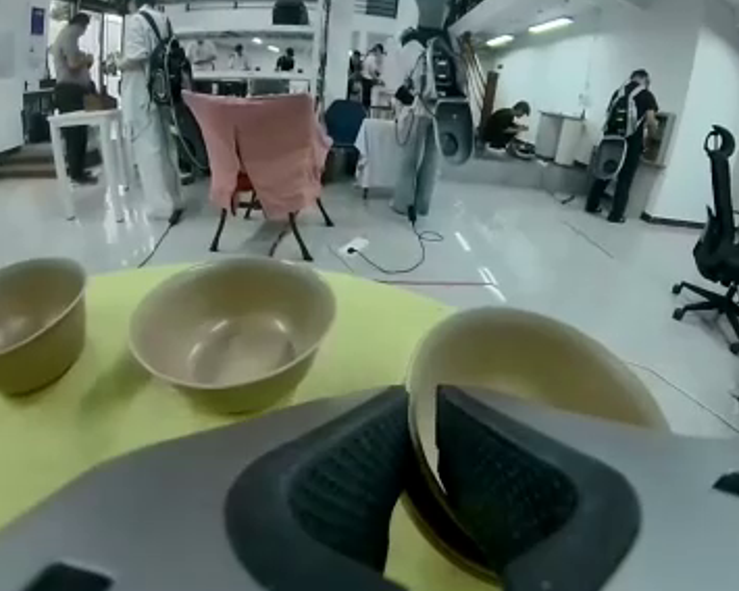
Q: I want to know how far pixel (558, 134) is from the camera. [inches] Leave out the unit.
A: 140.7
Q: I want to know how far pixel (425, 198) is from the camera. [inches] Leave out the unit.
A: 93.2
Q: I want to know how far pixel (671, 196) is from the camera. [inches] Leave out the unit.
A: 102.1
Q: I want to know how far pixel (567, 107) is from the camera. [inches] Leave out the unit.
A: 145.2
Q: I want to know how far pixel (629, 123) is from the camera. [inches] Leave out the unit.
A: 86.5
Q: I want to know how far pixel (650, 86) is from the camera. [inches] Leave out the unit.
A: 91.3
